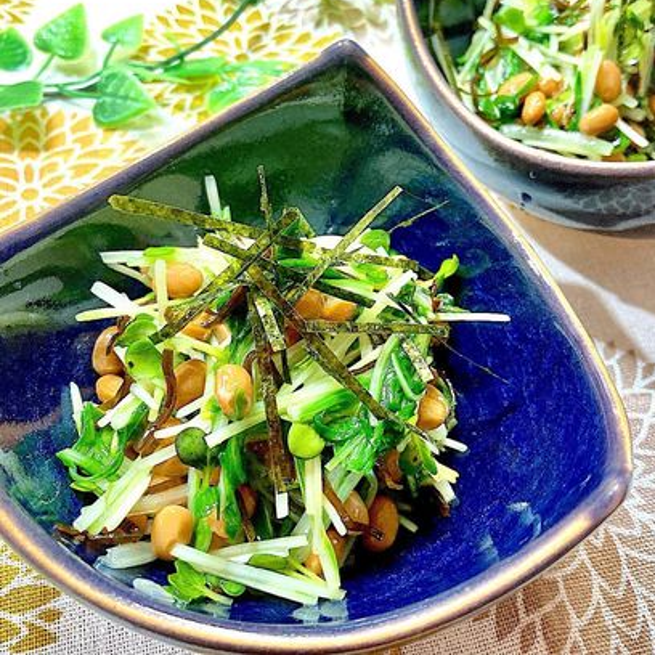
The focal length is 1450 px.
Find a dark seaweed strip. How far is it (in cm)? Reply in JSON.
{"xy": [270, 402], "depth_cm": 30.5}
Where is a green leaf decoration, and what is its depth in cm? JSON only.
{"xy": [243, 82], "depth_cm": 44.6}
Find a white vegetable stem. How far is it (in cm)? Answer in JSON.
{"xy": [257, 577], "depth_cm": 30.1}
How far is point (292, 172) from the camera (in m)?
0.369
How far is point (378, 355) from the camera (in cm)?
32.2
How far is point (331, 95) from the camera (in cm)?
36.2
